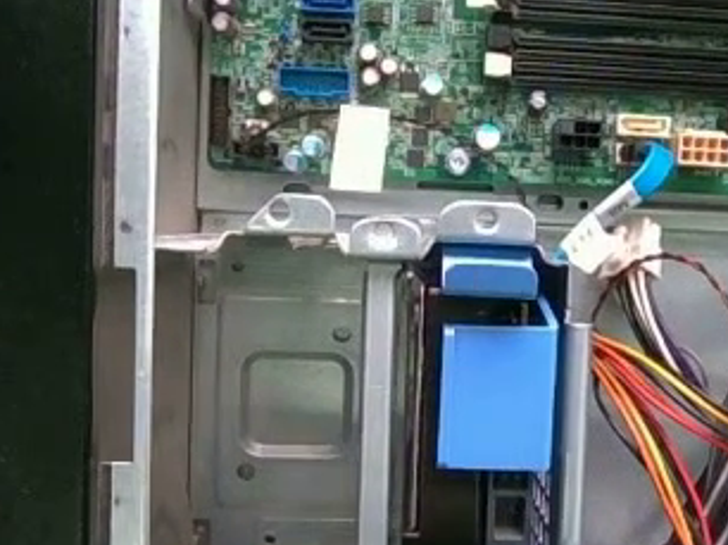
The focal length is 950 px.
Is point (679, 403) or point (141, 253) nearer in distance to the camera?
point (141, 253)

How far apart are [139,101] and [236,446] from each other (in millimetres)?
189

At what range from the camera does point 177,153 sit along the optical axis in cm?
28.8

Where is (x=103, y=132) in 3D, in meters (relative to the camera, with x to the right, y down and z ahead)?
(-0.041, -0.022, 0.155)

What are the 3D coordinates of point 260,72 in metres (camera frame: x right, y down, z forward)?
(-0.032, -0.063, 0.303)

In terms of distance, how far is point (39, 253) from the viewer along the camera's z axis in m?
0.153

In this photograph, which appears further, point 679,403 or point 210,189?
point 210,189

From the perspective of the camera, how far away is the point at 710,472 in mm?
268

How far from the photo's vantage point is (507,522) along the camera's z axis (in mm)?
173

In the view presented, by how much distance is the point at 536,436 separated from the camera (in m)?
0.168

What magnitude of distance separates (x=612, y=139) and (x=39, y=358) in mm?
205

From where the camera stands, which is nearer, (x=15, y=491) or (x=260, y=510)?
(x=15, y=491)

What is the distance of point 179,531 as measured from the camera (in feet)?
0.977

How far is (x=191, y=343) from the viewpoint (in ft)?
1.049

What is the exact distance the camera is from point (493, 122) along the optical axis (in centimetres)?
30.1

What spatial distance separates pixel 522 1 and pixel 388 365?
166 mm

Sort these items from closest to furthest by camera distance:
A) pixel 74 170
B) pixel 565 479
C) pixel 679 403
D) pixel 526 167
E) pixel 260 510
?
1. pixel 74 170
2. pixel 565 479
3. pixel 679 403
4. pixel 526 167
5. pixel 260 510

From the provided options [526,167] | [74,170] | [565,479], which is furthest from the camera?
[526,167]

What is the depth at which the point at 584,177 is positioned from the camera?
303 millimetres

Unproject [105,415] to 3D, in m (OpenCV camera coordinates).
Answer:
(-0.042, 0.023, 0.158)

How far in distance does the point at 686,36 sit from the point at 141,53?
7.95 inches

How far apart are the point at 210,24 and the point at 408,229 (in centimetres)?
16.8

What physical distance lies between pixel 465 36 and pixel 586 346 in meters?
0.153
